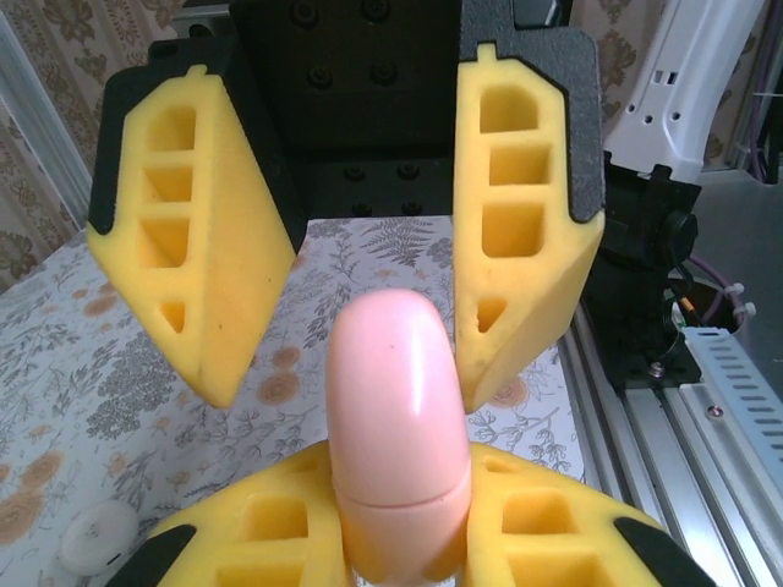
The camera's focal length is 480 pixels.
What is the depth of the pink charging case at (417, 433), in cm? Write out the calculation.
Real size: about 1.9 cm
Edges: (330, 443), (466, 428)
Apparent size = sqrt((466 - 330)^2 + (443 - 428)^2) = 137 px
Depth = focal length * real size / apparent size = 480 * 1.9 / 137 = 6.7 cm
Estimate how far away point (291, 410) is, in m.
0.416
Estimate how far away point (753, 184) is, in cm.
63.4
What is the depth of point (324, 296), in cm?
54.6
